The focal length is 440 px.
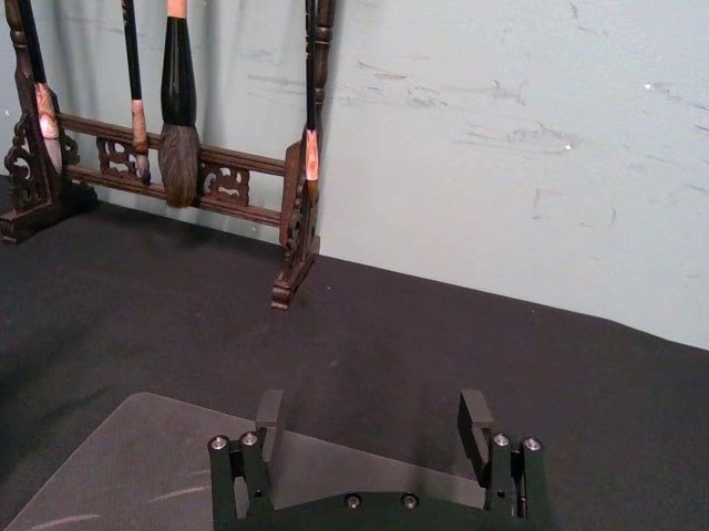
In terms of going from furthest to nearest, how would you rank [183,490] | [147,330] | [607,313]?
1. [607,313]
2. [147,330]
3. [183,490]

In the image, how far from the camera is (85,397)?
257mm

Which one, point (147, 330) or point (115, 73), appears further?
point (115, 73)

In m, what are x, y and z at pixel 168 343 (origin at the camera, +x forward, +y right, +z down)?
(0.305, -0.129, 0.055)

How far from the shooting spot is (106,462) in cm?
22.2

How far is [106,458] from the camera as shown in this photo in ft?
0.738

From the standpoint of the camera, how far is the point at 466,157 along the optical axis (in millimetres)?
360

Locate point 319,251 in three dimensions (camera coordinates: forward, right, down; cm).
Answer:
(43.3, -3.2, -1.4)

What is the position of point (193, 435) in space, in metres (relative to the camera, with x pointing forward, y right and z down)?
(0.244, -0.089, 0.095)

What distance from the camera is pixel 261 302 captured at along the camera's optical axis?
35.9cm

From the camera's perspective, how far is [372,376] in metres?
0.303

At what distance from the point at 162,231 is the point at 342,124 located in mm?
210

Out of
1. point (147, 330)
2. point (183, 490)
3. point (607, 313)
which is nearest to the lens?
point (183, 490)

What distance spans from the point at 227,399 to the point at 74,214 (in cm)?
29.6

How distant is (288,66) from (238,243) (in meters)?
0.172

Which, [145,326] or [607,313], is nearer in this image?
[145,326]

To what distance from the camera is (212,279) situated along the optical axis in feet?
1.239

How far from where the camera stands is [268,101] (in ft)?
1.245

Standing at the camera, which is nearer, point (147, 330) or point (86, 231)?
point (147, 330)

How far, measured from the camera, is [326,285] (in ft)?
1.283

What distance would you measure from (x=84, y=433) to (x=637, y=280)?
16.71 inches

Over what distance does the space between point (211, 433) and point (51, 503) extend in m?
0.077

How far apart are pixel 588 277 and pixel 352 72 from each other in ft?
0.880
